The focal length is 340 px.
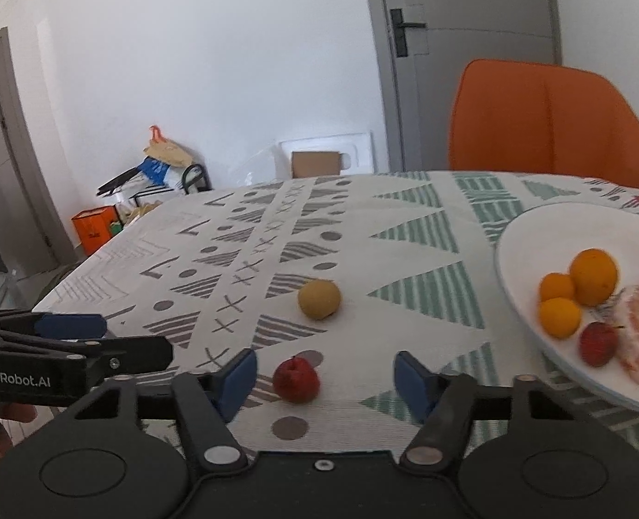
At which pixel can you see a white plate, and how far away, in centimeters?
(522, 227), 21.4 centimeters

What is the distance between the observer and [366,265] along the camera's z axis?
26.4cm

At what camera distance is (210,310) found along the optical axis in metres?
0.243

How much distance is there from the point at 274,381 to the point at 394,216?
0.209m

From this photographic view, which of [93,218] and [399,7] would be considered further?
[93,218]

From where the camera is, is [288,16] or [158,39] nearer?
[288,16]

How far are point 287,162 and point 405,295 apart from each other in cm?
153.9

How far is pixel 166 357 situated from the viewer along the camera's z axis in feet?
0.523

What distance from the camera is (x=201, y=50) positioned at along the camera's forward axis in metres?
1.453

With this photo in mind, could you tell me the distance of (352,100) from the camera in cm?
147.7

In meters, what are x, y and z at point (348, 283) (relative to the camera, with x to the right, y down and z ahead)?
(0.021, 0.017, 0.249)

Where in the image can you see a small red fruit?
[295, 379]

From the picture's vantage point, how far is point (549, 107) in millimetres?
540

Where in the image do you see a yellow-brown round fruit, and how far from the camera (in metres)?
(319, 298), 0.216 metres

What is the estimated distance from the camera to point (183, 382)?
8.3 centimetres

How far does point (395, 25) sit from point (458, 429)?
1608 millimetres

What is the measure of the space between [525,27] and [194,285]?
1.674 meters

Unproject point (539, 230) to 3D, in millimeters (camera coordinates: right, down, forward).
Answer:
(162, -23, 216)

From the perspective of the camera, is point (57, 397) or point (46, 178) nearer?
point (57, 397)

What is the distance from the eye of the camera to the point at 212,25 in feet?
4.506
